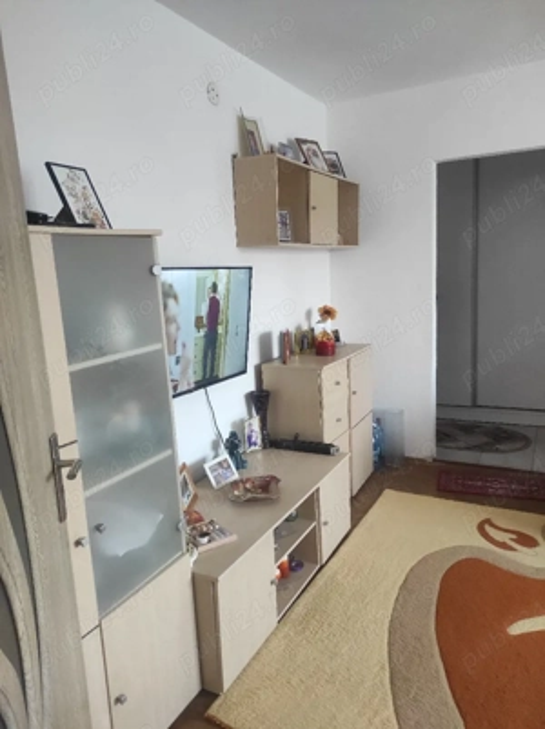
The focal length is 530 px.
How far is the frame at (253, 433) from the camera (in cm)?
294.7
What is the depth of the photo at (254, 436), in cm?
294.7
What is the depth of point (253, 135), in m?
2.759
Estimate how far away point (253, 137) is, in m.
2.759
